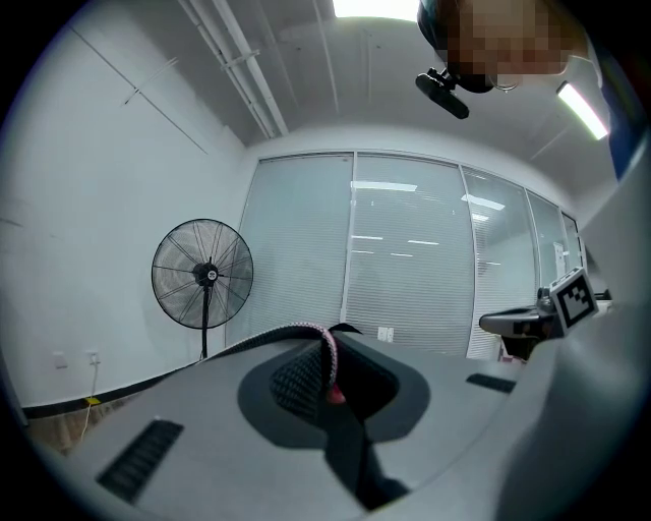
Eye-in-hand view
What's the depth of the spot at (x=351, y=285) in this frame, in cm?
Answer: approx. 112.6 centimeters
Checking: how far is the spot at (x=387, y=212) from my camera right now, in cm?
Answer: approx. 117.5 centimeters
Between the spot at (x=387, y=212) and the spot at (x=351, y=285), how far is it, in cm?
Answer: approx. 66.0 centimeters
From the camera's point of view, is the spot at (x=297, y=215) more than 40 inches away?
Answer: yes
